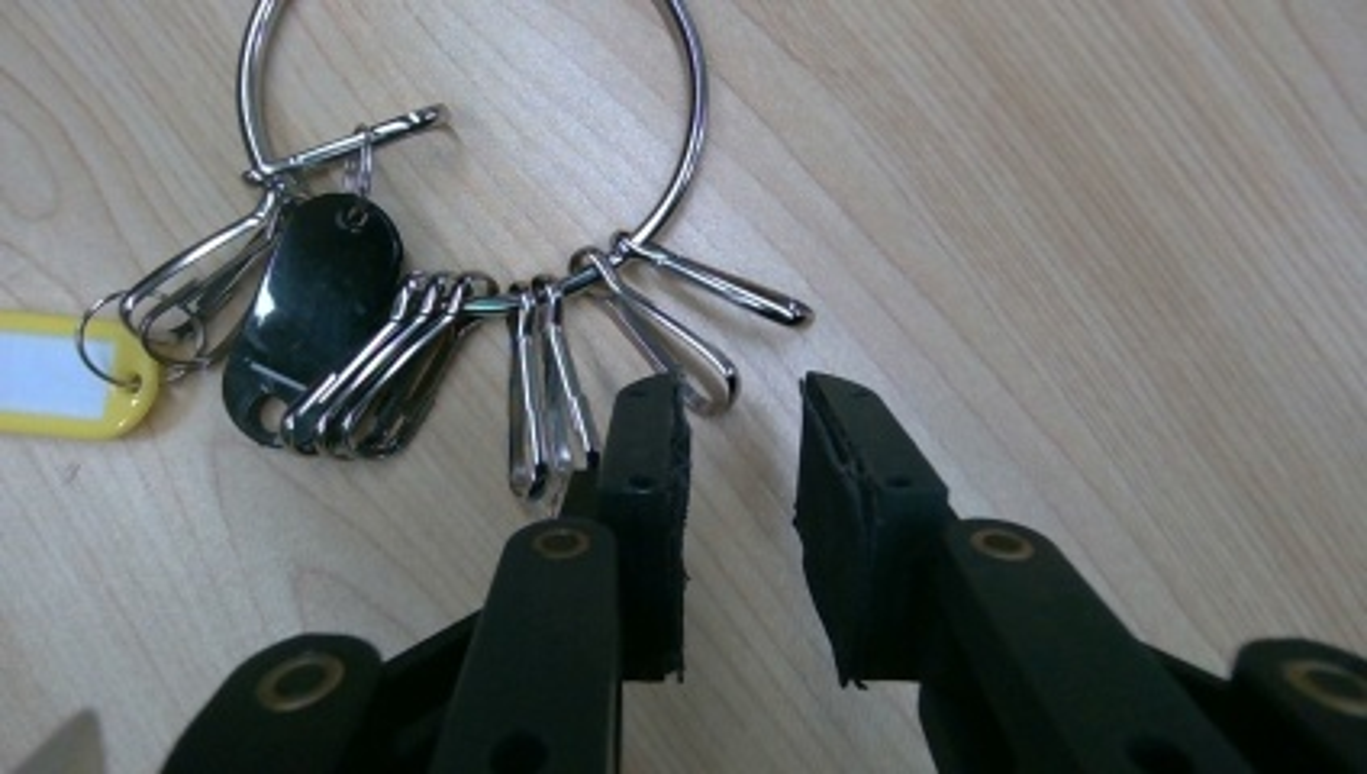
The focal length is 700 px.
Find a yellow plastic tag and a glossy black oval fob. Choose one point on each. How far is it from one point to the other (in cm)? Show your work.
Yellow plastic tag: at (59, 401), depth ≈ 12.0 cm
Glossy black oval fob: at (324, 298), depth ≈ 12.0 cm
Gap in the image plane ≈ 4.9 cm
Depth gap = 12.0 - 12.0 = 0.0 cm
Distance = √(gap in the image plane² + depth gap²) = √(4.9² + 0.0²) = 4.9 cm
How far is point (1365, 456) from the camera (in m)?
0.136
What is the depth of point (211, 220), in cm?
12.8
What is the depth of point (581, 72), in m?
0.134
